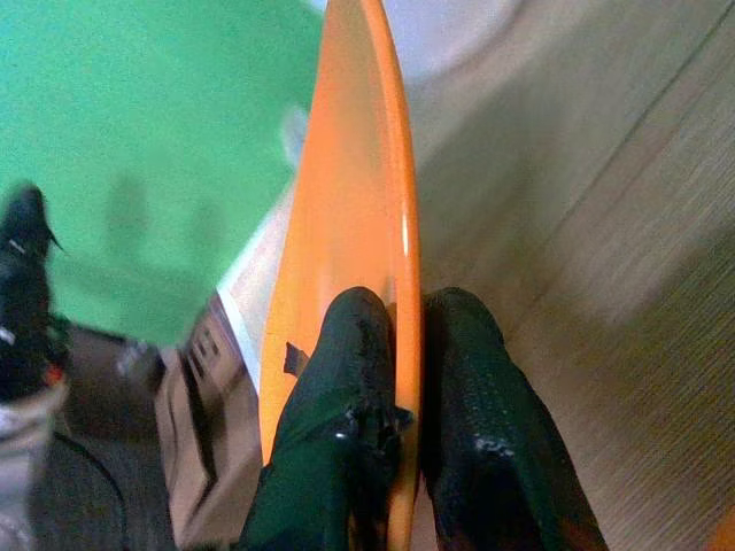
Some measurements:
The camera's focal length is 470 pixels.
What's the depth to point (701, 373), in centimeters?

15.0 cm.

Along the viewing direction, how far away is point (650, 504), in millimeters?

150 mm.

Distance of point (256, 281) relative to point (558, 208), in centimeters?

27.6 cm.

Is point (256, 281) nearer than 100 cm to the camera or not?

Yes.

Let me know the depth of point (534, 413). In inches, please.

2.4 in.

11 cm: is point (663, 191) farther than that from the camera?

Yes.

